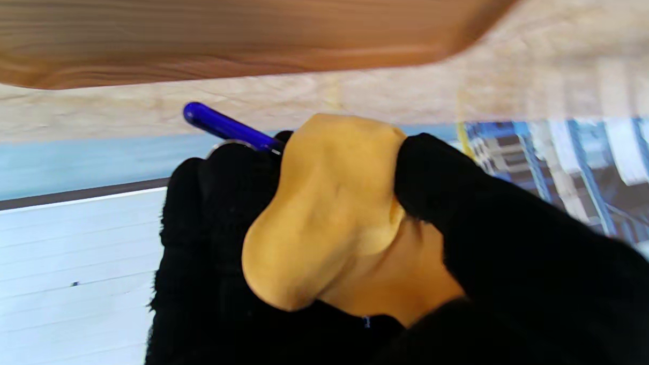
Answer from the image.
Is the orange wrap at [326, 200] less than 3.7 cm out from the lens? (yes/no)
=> No.
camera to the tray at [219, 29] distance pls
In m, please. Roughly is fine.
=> 0.15 m.
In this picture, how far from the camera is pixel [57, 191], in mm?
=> 352 mm.
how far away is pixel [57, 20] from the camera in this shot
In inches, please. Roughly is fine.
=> 5 in.
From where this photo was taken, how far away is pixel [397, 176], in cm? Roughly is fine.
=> 9 cm.
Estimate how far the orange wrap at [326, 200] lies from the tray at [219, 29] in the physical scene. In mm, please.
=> 129 mm.
